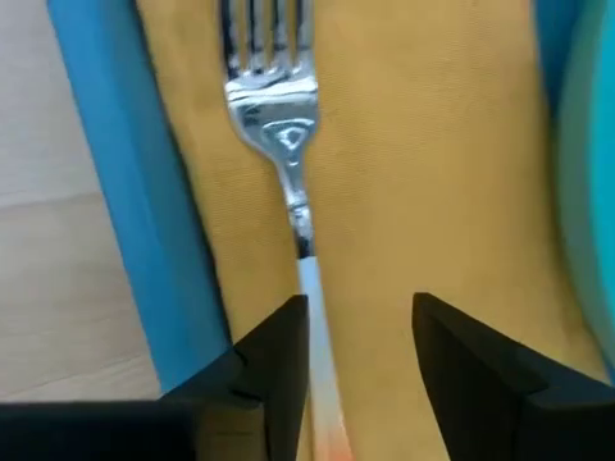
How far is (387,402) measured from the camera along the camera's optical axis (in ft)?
0.450

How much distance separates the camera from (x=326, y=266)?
0.130 m

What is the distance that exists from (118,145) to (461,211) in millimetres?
107

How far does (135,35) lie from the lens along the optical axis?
11.1cm

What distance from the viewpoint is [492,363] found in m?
0.066

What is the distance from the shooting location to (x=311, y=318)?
0.126 meters

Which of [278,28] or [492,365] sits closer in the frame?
[492,365]

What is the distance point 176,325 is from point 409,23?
11.5cm

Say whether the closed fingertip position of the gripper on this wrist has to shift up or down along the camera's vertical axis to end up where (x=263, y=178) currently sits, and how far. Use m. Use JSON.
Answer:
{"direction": "up", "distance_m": 0.036}

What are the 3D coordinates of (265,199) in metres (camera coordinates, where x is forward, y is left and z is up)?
(0.123, 0.012, 0.009)

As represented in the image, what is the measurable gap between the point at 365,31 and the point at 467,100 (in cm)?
4.1

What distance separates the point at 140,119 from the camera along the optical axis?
0.360ft

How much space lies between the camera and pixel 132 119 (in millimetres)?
108

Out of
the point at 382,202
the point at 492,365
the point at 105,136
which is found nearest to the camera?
the point at 492,365

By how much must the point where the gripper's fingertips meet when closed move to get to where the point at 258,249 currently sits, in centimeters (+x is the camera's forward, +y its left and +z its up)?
(1.4, 2.8, 1.5)

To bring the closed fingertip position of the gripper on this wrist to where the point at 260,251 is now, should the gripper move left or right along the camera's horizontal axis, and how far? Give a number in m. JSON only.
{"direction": "left", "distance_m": 0.027}

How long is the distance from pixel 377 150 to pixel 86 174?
0.281 feet

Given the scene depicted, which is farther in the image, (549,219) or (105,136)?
(549,219)

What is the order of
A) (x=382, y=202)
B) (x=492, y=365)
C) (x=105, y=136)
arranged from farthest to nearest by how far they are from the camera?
(x=382, y=202) → (x=105, y=136) → (x=492, y=365)

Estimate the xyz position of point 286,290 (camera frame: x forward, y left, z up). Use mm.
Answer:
(126, 6, -18)

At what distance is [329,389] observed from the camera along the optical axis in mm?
130

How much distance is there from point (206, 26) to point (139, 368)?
10.1 centimetres

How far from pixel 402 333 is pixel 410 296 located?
0.50 inches

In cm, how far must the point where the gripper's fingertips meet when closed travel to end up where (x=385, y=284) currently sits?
2.9

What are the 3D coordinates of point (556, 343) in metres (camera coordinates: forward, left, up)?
(0.153, -0.095, -0.043)

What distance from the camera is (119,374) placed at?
12.3cm
